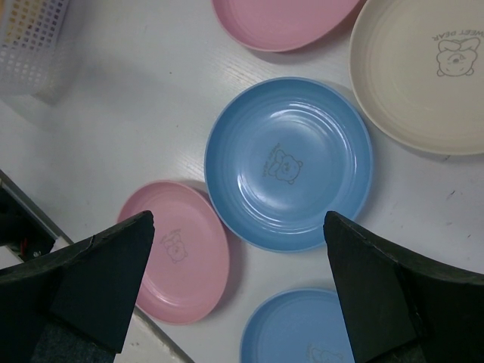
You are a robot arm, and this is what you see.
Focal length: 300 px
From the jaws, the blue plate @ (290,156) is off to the right as seen in the photo.
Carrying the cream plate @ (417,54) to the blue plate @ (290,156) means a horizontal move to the left in the frame.
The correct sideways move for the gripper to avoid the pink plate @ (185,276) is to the right.
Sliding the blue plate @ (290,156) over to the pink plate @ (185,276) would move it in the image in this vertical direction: down.
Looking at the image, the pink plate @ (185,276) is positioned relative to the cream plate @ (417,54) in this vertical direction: down.
